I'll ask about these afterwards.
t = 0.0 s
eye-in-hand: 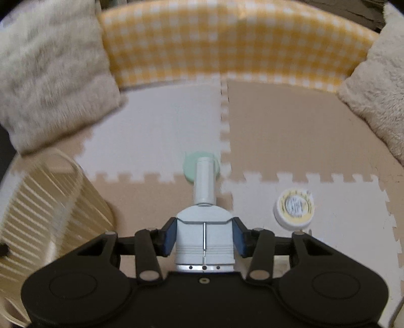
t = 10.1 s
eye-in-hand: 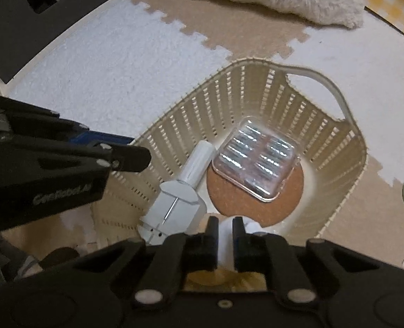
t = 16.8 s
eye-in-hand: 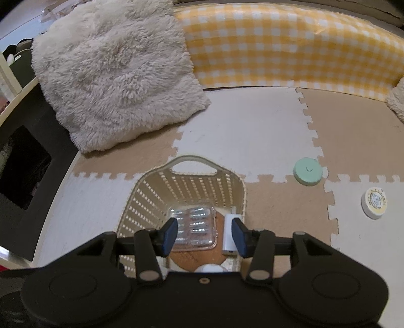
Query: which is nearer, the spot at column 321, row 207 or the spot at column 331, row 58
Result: spot at column 321, row 207
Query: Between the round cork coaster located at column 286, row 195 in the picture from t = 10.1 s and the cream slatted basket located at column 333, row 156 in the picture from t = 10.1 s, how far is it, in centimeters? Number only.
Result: 5.9
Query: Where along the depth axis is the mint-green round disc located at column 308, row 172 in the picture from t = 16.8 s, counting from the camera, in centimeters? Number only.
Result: 27.1
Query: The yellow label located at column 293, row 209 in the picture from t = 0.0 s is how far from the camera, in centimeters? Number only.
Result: 20.4
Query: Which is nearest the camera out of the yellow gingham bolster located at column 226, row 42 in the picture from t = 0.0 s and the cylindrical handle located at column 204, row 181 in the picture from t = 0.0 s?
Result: cylindrical handle
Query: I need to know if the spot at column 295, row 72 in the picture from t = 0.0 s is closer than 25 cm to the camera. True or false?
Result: False
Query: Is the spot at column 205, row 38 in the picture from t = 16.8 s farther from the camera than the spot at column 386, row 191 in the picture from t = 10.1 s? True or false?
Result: True
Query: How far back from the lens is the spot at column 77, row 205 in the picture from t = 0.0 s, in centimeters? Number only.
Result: 14.3
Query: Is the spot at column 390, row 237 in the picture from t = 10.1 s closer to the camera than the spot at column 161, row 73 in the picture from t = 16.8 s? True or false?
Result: True
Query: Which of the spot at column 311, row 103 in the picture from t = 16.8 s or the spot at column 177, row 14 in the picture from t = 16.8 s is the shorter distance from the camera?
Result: spot at column 177, row 14 in the picture from t = 16.8 s
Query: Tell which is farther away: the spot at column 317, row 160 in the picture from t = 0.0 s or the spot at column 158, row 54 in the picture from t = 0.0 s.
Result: spot at column 158, row 54 in the picture from t = 0.0 s
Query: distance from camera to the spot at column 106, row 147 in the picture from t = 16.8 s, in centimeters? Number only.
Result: 40.4
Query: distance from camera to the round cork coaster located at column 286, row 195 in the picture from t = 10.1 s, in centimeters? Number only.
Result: 24.3
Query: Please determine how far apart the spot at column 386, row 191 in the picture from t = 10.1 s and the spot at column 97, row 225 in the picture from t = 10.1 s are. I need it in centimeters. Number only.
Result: 29.0
